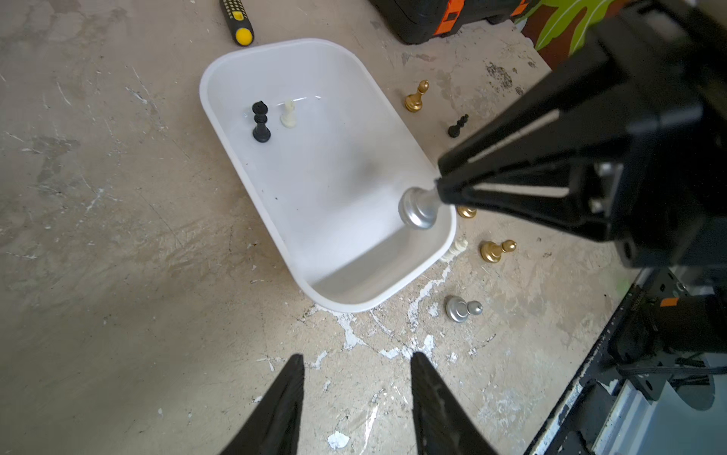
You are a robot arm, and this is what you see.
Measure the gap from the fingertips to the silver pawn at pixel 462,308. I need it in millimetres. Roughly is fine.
207 mm

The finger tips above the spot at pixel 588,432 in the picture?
yes

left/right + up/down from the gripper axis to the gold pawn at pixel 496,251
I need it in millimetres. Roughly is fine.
right 164 mm, then down 78 mm

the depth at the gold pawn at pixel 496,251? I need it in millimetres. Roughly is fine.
306 mm

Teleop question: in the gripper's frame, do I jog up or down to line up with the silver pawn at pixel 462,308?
down

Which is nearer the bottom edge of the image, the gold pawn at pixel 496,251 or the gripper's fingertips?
the gripper's fingertips

